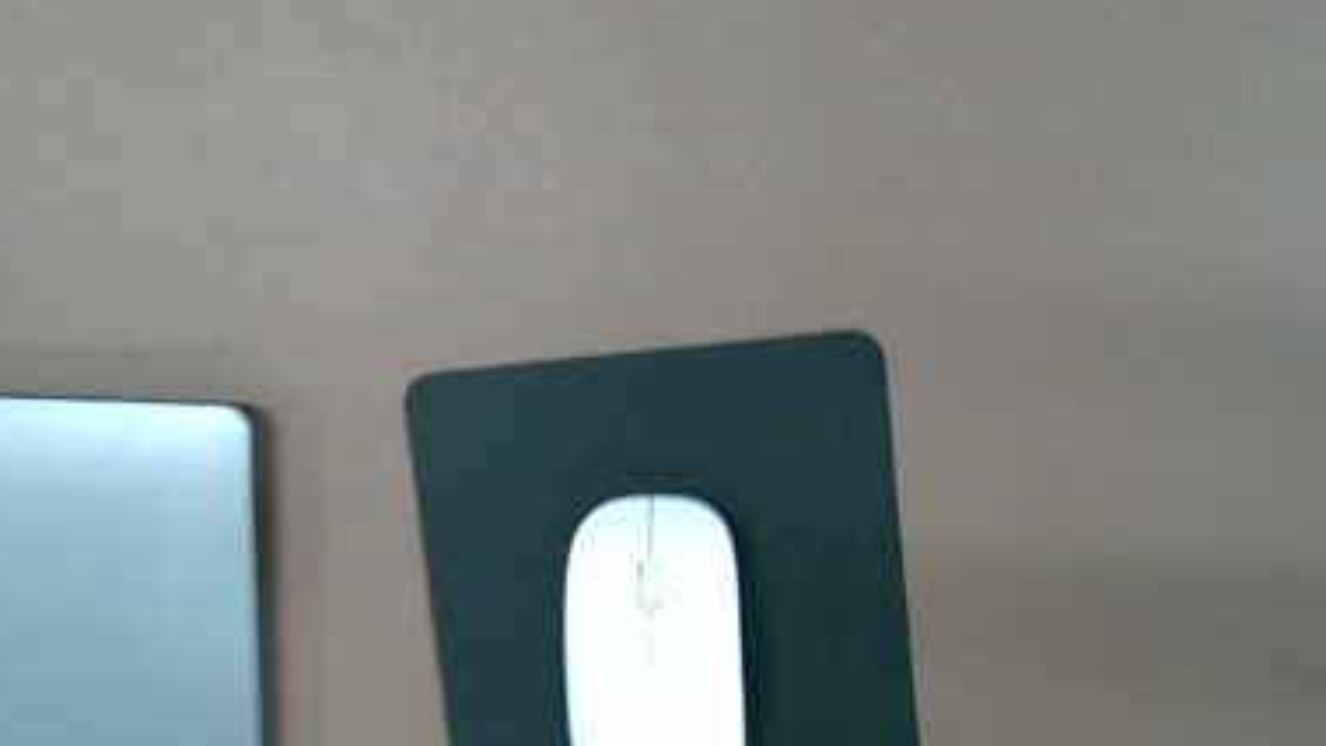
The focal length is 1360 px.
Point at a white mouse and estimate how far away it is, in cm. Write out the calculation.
Pixel: (656, 628)
Edges: (565, 661), (739, 661)
Size in the image = 739 - 565 = 174 px
Real size ≈ 5.8 cm
Depth = focal length × real size / size in the image = 1360 × 5.8 / 174 = 45.3 cm
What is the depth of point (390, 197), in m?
0.468
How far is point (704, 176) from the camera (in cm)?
44.5
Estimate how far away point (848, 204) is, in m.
0.437
